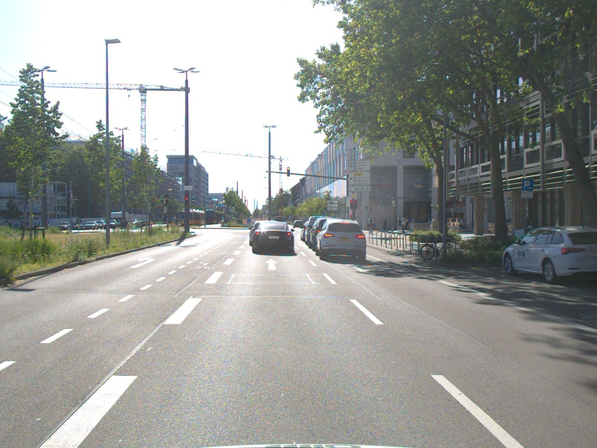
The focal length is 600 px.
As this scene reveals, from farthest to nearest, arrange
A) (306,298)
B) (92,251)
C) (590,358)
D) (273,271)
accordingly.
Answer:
1. (92,251)
2. (273,271)
3. (306,298)
4. (590,358)

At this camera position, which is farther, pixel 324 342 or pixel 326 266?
pixel 326 266

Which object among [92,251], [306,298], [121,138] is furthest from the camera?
[121,138]

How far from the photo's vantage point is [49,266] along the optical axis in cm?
1680

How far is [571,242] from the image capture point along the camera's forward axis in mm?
15733

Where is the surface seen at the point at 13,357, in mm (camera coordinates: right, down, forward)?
(-3119, 1397, 6526)

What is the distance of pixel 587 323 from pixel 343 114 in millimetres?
23769

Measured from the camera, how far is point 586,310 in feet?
36.4

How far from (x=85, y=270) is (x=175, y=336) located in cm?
1050

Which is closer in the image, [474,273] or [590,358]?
[590,358]

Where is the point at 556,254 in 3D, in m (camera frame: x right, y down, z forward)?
(6.80, 0.75, 16.10)

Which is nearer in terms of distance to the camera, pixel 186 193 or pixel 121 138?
pixel 121 138

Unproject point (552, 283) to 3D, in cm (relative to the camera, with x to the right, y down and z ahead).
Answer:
(671, 149, 1618)

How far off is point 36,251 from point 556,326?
50.7 feet

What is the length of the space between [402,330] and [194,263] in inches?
529

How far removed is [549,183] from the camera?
36.6m

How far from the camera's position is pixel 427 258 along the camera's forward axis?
25735mm

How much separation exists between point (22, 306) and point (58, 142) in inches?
421

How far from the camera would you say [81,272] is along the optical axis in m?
16.7

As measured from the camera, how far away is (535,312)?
35.4 ft

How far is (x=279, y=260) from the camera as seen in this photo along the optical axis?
2355 centimetres

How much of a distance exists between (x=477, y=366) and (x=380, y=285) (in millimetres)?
8326

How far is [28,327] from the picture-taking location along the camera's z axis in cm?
848
